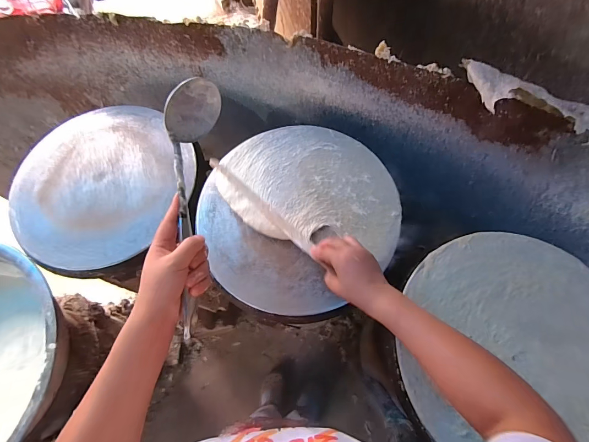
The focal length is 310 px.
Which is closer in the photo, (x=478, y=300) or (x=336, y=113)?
(x=478, y=300)

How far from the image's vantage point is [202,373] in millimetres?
1342

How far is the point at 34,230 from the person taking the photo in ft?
1.95

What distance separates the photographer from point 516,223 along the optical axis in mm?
704

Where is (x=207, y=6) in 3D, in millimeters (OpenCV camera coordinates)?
(-601, -1474, 2148)

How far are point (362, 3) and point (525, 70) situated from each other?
765mm

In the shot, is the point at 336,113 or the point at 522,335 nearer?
the point at 522,335

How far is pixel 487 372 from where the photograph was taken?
13.22 inches

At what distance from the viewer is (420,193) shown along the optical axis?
825 millimetres

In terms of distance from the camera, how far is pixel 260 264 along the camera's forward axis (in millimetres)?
547

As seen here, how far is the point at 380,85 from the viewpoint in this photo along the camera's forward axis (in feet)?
1.98

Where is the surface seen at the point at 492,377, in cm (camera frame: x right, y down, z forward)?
(21.3, 16.7, 33.4)

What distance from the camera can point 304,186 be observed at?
1.943 ft

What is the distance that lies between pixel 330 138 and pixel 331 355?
3.129 ft

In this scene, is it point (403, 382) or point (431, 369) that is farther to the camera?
point (403, 382)

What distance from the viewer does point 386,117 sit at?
67.4 centimetres

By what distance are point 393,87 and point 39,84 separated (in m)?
0.89

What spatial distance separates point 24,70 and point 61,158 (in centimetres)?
31.8

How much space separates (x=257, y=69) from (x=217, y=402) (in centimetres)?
130.2

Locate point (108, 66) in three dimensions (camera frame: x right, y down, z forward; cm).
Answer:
(-47.0, -38.9, 78.8)

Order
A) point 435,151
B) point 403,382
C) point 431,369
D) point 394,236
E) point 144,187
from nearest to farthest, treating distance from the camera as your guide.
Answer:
point 431,369, point 403,382, point 394,236, point 144,187, point 435,151

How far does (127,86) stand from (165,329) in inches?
30.03

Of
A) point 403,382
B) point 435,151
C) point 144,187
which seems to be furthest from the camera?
point 435,151
